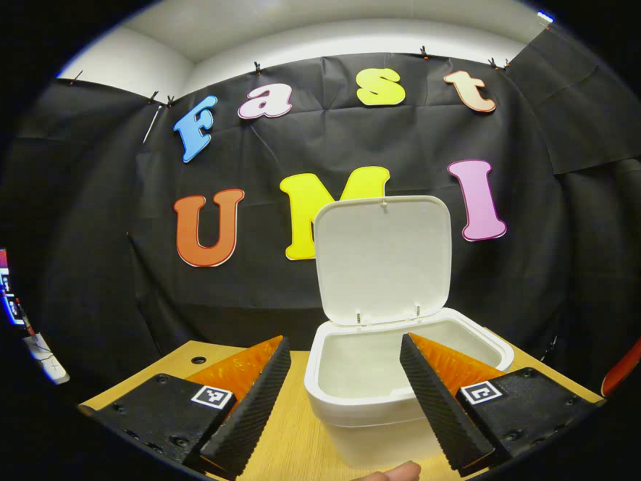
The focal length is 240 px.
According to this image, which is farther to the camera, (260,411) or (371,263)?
(371,263)

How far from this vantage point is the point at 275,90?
0.755 meters

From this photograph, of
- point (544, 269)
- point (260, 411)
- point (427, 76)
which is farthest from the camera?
point (427, 76)

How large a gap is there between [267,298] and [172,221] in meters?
0.495

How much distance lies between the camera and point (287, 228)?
0.708 m

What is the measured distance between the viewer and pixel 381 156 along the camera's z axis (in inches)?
27.49

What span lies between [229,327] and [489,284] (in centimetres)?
89.0

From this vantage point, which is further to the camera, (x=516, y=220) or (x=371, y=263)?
(x=516, y=220)

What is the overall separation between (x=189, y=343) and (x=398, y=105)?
1.269m

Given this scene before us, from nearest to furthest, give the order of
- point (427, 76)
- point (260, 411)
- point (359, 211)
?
point (260, 411)
point (359, 211)
point (427, 76)

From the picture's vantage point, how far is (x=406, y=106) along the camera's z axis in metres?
0.701

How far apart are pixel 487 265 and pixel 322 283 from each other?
63.3 cm

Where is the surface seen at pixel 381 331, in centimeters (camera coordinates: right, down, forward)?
(7.7, 13.5, 27.3)

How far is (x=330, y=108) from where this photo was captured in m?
0.734

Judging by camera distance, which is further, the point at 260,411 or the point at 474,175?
the point at 474,175

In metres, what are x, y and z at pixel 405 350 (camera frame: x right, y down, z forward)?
(0.053, 0.082, 0.127)

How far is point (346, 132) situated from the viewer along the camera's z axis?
721mm

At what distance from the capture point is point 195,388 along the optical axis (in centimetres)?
6.4

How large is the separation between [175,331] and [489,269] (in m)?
1.177

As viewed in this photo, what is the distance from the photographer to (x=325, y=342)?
265 mm

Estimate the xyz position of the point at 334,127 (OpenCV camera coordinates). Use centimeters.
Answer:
(3.8, -45.0, 72.6)

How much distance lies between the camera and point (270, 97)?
0.753 metres

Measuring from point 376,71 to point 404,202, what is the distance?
2.965 feet
